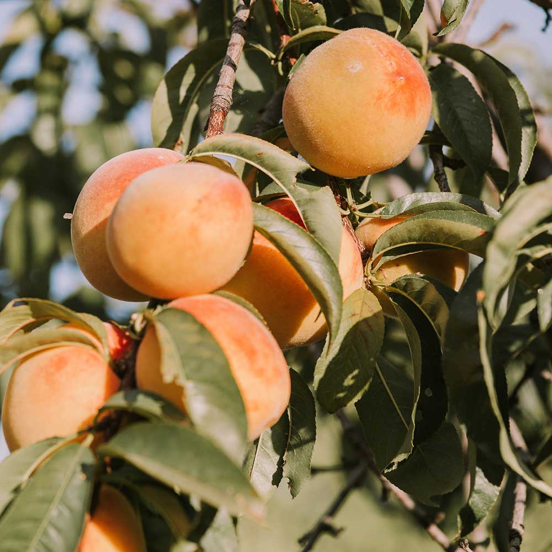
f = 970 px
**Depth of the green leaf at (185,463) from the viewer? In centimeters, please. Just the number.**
41.6

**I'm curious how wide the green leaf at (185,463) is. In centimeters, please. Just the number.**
2.6

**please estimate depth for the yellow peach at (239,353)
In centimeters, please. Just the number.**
46.6

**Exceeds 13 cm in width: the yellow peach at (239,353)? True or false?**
False.

